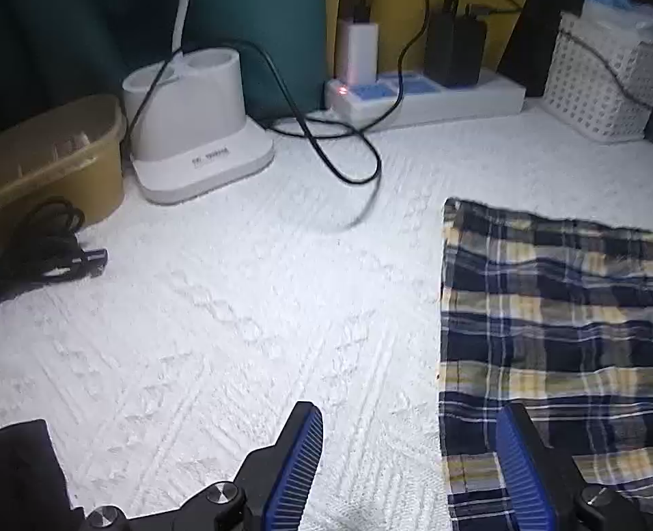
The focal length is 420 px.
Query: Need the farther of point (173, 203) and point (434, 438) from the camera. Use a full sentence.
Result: Between point (173, 203) and point (434, 438), the one lying at greater depth is point (173, 203).
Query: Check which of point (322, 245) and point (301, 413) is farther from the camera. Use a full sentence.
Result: Seen from the camera, of point (322, 245) and point (301, 413) the further one is point (322, 245).
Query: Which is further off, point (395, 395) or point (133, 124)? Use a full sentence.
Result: From the camera's viewpoint, the farther of point (395, 395) and point (133, 124) is point (133, 124).
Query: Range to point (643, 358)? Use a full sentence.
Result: Measured from the camera, point (643, 358) is 160 millimeters away.
